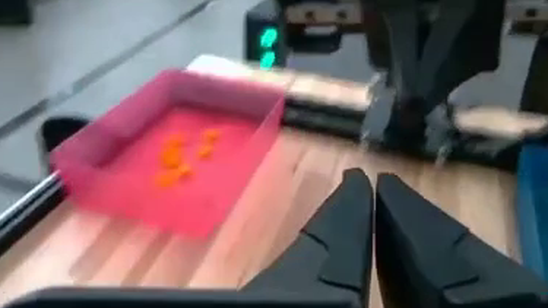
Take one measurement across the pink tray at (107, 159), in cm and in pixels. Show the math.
Physical size ≈ 20.3 cm
Opposite edges: (90, 123), (257, 169)
Size in pixels = √((257 - 90)² + (169 - 123)²) = 173 px
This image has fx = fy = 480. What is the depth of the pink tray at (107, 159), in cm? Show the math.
Distance from the camera = focal length · physical size / size in pixels = 480 · 20.3 / 173 = 56.3 cm
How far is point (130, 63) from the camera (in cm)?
275.8
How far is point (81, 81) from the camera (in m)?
2.511
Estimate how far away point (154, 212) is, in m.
0.491
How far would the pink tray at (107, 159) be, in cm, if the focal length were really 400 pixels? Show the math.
Distance from the camera = focal length · physical size / size in pixels = 400 · 20.3 / 173 = 46.9 cm
